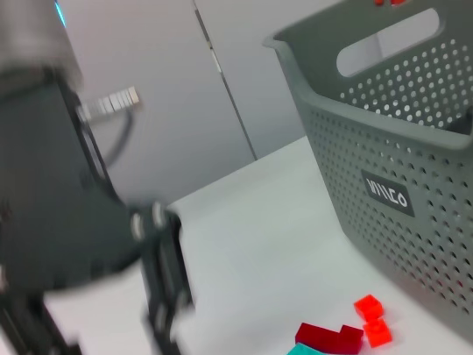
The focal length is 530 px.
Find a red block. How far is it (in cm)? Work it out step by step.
Position in the image: (369, 307)
Edges: (362, 298), (376, 319)
Size in pixels = √((376 - 362)² + (319 - 298)²) = 25 px
Physical size ≈ 1.9 cm
Distance from the camera = focal length × physical size / size in pixels = 530 × 1.9 / 25 = 40.3 cm
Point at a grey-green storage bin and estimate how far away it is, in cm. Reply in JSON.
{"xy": [454, 212], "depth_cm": 27.5}
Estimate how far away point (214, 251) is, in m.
0.567
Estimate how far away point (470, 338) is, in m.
0.339
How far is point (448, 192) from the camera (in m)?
0.268
